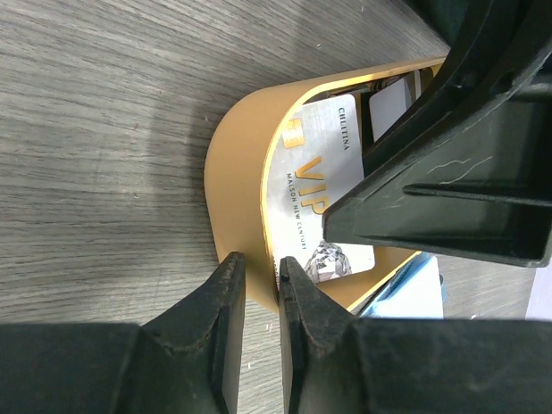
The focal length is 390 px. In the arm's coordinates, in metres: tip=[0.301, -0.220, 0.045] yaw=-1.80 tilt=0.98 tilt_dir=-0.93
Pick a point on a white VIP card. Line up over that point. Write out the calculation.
White VIP card: pixel (317, 167)
Going straight down, the gripper lands at: (211, 247)
Gap right in the image ≈ 0.033 m
Gap up in the image ≈ 0.035 m
Image right, in the arm's axes = (cos(yaw), sin(yaw)) = (cos(-1.80), sin(-1.80)) = (-0.227, -0.974)
Image up, in the arm's axes = (-sin(yaw), cos(yaw)) = (0.974, -0.227)
Move = gap right × image right + gap up × image up = 0.033 × (-0.227, -0.974) + 0.035 × (0.974, -0.227) = (0.027, -0.040) m
New position = tip + move = (0.301, -0.220) + (0.027, -0.040) = (0.328, -0.260) m
Distance to move = √(0.027² + (-0.040)²) = 0.048 m
Lined up before moving (within 0.02 m)? 0.048 ≥ 0.02, so no
